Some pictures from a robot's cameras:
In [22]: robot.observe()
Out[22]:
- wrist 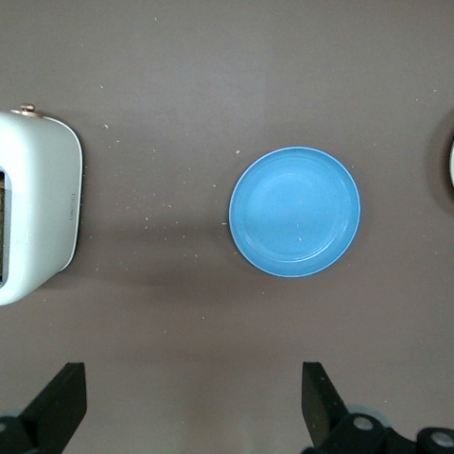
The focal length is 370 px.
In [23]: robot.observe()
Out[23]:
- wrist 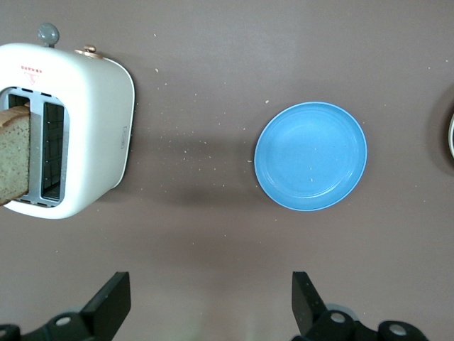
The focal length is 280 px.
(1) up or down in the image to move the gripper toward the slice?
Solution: Up
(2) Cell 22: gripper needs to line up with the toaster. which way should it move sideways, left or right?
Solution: Left
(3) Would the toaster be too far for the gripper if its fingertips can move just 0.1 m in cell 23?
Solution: Yes
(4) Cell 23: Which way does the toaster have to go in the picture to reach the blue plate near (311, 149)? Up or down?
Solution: Down
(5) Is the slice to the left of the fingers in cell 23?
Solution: Yes
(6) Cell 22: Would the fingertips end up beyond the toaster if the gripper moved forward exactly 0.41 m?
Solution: Yes
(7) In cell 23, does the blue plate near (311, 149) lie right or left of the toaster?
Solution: Right
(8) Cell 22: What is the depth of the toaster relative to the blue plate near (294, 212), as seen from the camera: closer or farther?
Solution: Closer
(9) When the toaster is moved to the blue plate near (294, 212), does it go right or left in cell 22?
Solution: Right
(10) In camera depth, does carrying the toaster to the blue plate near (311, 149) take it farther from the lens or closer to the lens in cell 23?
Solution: Farther
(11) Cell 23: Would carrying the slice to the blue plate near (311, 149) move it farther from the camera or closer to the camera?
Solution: Farther
